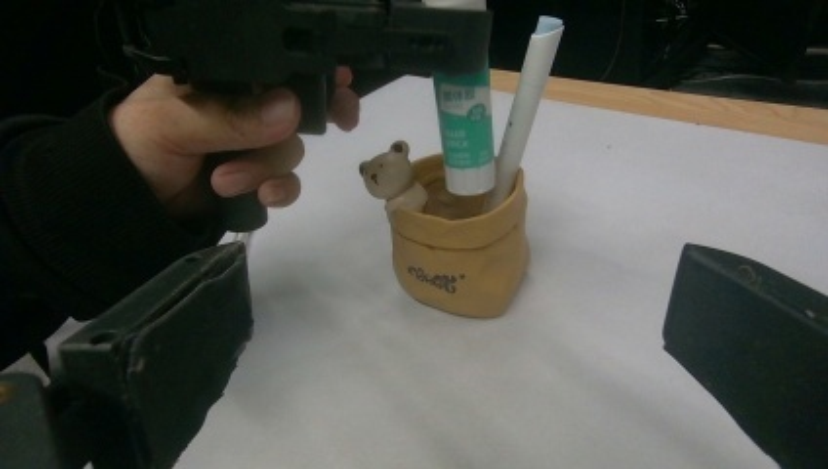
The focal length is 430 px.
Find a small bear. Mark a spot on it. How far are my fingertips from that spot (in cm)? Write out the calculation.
Where the fingertips would meet: pixel (446, 259), depth ≈ 11.2 cm
Small bear: pixel (391, 176), depth ≈ 21.6 cm
Forward = object depth − fingertip depth = 21.6 − 11.2 = 10.4 cm
Right of the fingertips ≈ -2.0 cm
Down from the fingertips ≈ -3.6 cm
Distance = √(forward² + right² + down²) = √(10.4² + (-2.0)² + (-3.6)²) = 11.2 cm
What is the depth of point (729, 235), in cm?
25.9
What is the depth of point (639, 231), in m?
0.279
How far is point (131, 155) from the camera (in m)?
0.177
